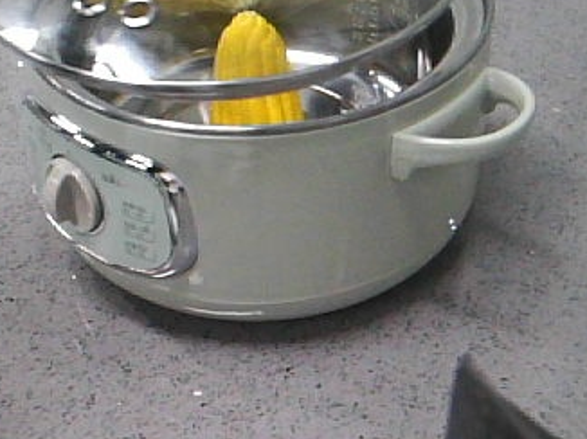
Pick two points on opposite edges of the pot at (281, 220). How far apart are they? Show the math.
Real size: about 23.5 cm
Edges: (29, 145), (490, 1)
Apparent size = sqrt((490 - 29)^2 + (145 - 1)^2) = 483 px
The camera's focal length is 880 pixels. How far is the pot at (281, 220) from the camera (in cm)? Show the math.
Depth = focal length * real size / apparent size = 880 * 23.5 / 483 = 42.8 cm
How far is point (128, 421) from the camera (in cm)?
42.6
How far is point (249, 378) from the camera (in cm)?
44.0
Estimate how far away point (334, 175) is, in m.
0.383
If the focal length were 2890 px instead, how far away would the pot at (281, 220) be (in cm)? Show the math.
Depth = focal length * real size / apparent size = 2890 * 23.5 / 483 = 140.6 cm
